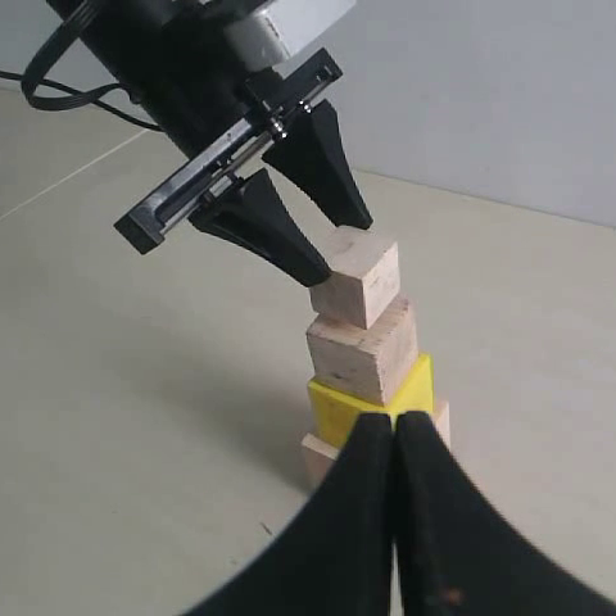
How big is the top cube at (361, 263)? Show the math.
Actual size ~ 5.6 cm
Endpoints: (347, 323), (369, 230)
Apparent size = sqrt((369 - 347)**2 + (323 - 230)**2) = 96 px
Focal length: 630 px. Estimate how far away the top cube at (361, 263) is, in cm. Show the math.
Distance = focal length * actual size / apparent size = 630 * 5.6 / 96 = 36.8 cm
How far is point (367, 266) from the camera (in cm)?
35.3
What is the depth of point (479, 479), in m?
0.506
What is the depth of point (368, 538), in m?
0.076
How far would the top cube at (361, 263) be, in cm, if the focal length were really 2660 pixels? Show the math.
Distance = focal length * actual size / apparent size = 2660 * 5.6 / 96 = 155.2 cm
